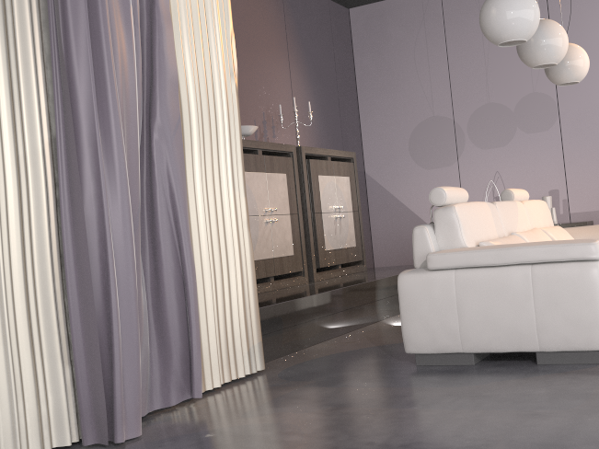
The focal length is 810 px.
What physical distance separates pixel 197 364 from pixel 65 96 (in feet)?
3.92

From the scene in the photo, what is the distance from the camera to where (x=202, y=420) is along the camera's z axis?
3.15 metres

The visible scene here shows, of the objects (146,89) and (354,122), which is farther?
(354,122)

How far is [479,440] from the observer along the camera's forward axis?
8.19 feet

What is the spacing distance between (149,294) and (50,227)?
57 cm

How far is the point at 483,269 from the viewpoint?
374cm

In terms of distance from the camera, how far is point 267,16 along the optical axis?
6.95 meters

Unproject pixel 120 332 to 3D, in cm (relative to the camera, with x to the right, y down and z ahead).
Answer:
(-64, 38, 289)

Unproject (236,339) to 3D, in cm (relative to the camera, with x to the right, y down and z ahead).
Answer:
(-31, 56, 393)

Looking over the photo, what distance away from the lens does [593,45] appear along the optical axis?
293 inches

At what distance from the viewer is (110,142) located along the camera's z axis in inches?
117

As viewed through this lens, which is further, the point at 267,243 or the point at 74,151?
the point at 267,243

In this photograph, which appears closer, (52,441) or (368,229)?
(52,441)

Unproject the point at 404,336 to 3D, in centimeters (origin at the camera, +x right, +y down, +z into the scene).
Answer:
(50, 53, 390)

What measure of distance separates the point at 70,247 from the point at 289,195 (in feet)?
11.1

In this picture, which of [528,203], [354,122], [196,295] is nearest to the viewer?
[196,295]

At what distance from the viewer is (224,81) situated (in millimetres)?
4046

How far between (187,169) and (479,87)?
4.93 m

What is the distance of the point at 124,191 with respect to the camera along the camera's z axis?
9.78 feet

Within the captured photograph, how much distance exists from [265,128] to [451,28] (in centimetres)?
249

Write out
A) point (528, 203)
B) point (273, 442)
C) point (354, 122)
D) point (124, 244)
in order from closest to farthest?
point (273, 442) → point (124, 244) → point (528, 203) → point (354, 122)

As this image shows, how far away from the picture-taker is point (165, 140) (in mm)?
3337

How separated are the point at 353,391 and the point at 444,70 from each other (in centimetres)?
531
